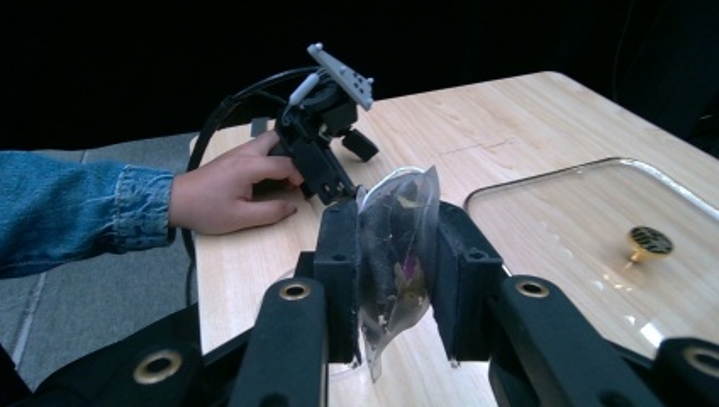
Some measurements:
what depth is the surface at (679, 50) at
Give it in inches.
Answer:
Approx. 50.1in
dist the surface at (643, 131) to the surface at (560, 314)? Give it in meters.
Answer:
Approx. 0.563m
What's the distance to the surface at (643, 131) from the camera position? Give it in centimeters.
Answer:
Approx. 48.9cm
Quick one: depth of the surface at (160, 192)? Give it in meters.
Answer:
Approx. 0.322m
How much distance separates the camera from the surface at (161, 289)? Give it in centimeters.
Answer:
Approx. 108.4cm
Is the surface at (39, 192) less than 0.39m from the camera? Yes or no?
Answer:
Yes
